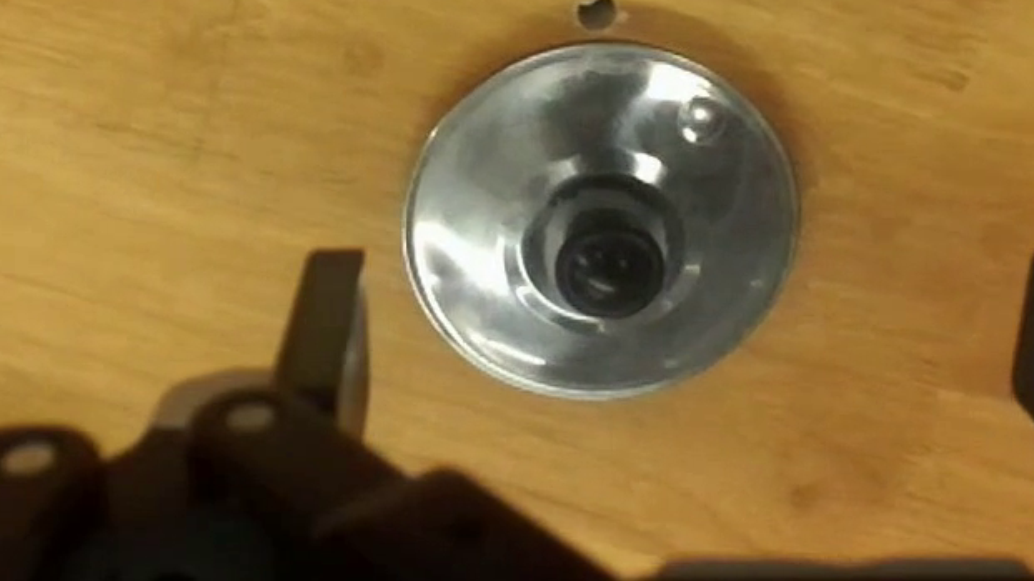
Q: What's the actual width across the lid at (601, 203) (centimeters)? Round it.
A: 10 centimeters.
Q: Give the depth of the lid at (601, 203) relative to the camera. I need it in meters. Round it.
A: 0.29 meters.
